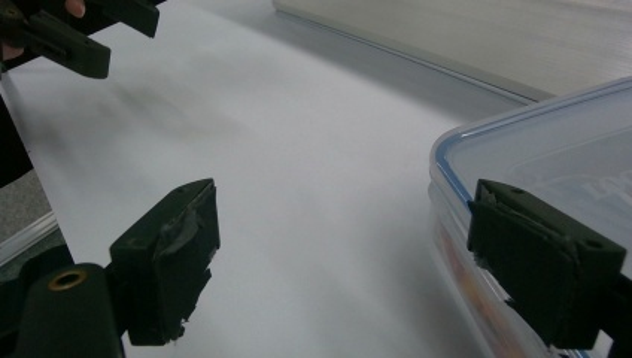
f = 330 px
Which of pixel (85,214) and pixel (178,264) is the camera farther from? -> Pixel (85,214)
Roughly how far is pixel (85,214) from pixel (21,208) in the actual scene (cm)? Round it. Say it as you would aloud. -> One hundred forty-two centimetres
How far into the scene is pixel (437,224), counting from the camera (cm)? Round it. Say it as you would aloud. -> Twenty centimetres
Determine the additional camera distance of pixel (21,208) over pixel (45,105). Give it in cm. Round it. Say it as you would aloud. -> Ninety-three centimetres
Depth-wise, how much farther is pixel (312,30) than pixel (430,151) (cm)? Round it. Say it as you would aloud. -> Thirteen centimetres
